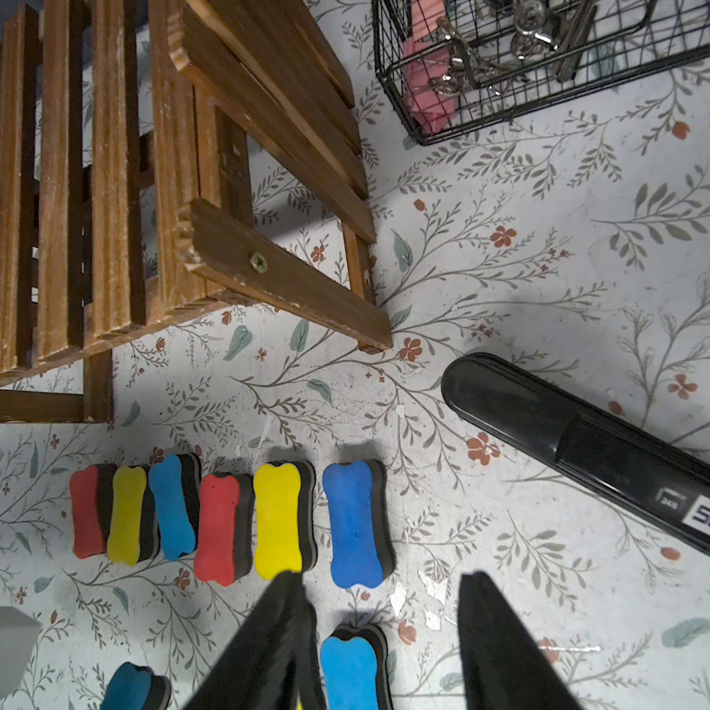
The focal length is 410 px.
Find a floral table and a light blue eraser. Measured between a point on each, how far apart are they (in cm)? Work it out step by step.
Floral table: at (239, 409), depth: about 32.9 cm
Light blue eraser: at (349, 685), depth: about 24.6 cm
Gap across the image: about 17.3 cm
Depth gap = 32.9 - 24.6 = 8.3 cm
Total distance = sqrt(gap across the image^2 + depth gap^2) = sqrt(17.3^2 + 8.3^2) = 19.2 cm
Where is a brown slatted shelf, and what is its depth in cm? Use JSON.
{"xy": [103, 190], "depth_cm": 18.9}
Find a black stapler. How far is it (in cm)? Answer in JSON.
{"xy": [598, 455], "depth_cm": 18.5}
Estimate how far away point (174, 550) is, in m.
0.310
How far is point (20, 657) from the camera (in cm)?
18.9
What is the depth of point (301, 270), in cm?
18.7
